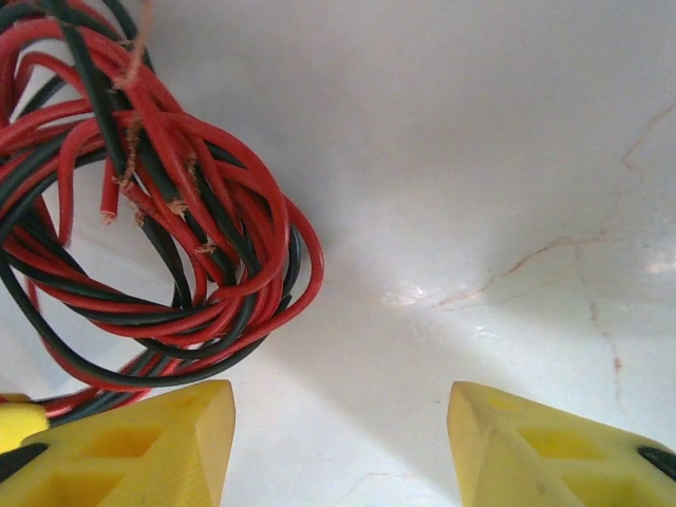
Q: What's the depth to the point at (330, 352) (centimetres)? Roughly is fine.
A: 14
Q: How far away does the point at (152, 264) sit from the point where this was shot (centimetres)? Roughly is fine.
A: 16
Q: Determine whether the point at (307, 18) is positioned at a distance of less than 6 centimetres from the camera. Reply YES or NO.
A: NO
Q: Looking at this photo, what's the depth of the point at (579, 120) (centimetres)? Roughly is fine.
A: 8
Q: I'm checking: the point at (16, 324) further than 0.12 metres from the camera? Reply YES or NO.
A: YES
